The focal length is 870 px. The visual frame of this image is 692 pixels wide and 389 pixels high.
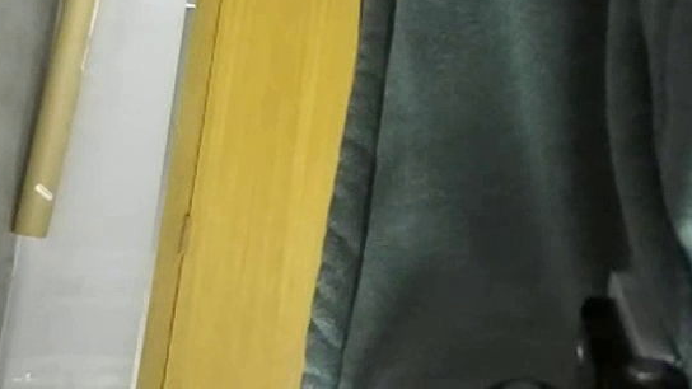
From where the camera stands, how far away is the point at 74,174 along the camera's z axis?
2524 millimetres

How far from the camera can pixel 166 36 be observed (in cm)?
256.3

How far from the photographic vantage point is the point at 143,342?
7.993 ft

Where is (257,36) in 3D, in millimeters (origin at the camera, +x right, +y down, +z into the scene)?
(-229, -433, 2481)

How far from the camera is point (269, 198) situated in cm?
240.9

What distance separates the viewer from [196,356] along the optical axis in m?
2.36

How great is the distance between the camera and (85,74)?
2.56 meters

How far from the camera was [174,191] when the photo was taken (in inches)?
95.66

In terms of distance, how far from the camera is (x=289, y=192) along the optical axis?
2408 millimetres

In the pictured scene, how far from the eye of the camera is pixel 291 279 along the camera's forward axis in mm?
2372
